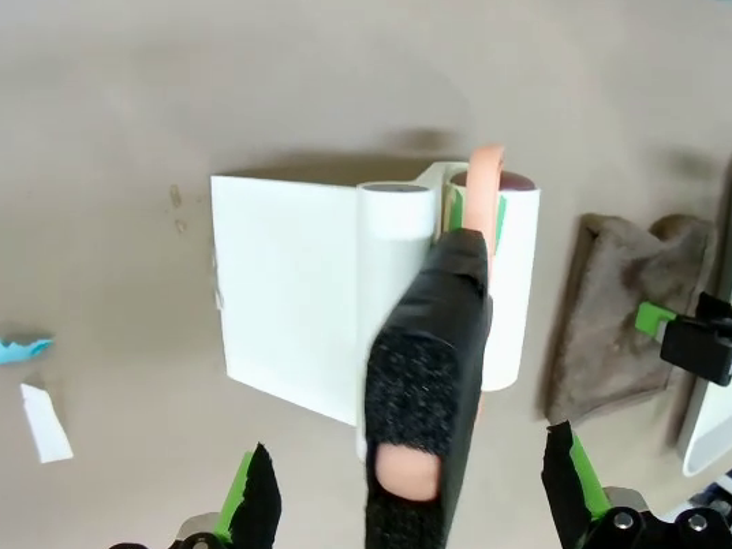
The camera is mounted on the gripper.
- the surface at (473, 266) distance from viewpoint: 0.138 m.
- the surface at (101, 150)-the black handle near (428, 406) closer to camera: The black handle near (428, 406).
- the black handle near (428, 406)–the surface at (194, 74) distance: 0.180 m.
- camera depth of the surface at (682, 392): 0.428 m.
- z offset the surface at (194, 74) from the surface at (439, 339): 0.104 m.
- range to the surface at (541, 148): 0.278 m.
